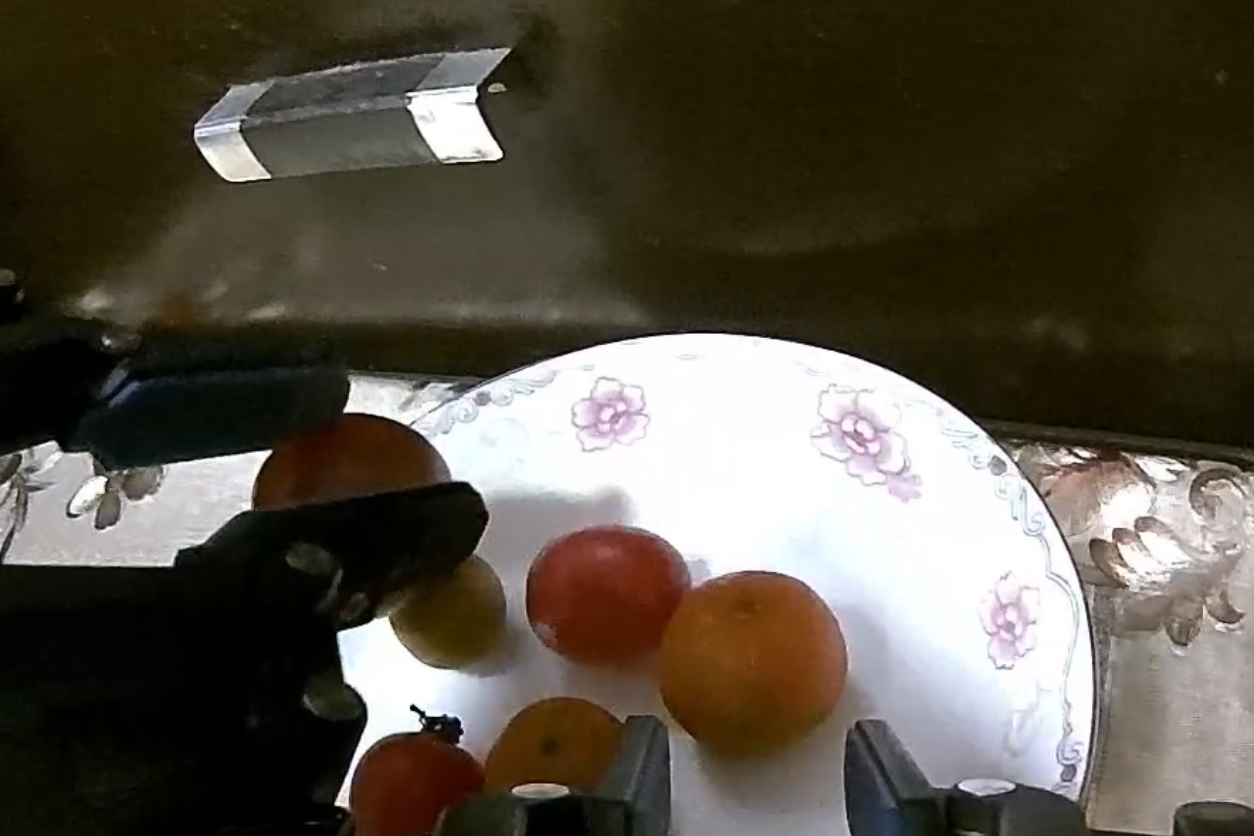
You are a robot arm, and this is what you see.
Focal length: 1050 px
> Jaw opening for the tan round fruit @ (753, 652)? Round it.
3 centimeters
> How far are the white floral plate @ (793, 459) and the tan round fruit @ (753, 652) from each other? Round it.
6 centimeters
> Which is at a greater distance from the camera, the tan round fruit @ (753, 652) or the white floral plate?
the white floral plate
